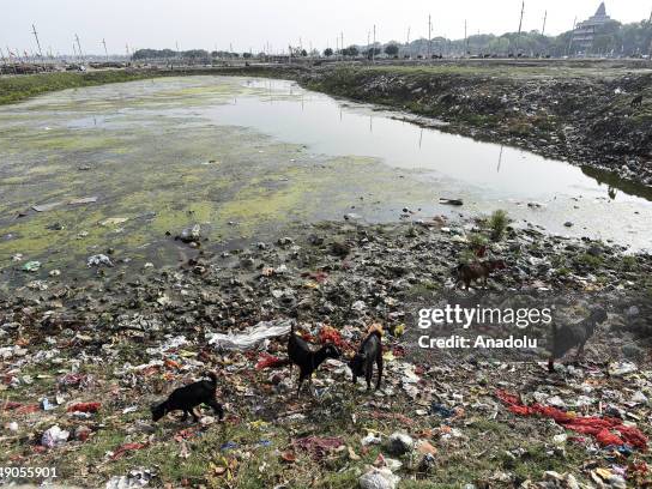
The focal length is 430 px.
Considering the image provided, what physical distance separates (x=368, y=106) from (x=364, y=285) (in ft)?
100

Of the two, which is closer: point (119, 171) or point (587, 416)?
point (587, 416)

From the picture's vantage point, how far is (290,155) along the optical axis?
19.0 meters

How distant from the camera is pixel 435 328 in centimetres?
713

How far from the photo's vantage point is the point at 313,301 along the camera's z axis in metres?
7.86

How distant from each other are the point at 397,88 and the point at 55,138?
85.5 feet

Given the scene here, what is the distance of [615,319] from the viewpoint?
23.0 ft

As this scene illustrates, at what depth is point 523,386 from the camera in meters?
5.61

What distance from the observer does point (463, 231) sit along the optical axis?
10.9m

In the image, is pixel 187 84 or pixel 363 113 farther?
pixel 187 84

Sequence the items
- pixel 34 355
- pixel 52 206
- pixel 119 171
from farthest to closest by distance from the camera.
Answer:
pixel 119 171 > pixel 52 206 > pixel 34 355

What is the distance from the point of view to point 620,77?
26026 millimetres

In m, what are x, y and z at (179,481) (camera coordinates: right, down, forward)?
(-1.36, 2.19, 4.02)

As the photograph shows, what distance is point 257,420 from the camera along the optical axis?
4.99 metres

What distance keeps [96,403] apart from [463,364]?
4.88 meters

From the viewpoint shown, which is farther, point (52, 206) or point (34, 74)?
point (34, 74)

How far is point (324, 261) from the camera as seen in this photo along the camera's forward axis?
943 cm

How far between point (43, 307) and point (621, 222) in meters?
13.8

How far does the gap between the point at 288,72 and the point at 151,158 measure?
61435 millimetres

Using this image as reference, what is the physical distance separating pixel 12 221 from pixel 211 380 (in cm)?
1042

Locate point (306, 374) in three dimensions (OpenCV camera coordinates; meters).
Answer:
(-0.24, 1.61, 5.31)

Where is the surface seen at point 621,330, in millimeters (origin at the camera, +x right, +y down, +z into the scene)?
(4731, 1372, 6740)

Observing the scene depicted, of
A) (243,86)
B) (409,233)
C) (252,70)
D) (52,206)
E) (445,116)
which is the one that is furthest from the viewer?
(252,70)
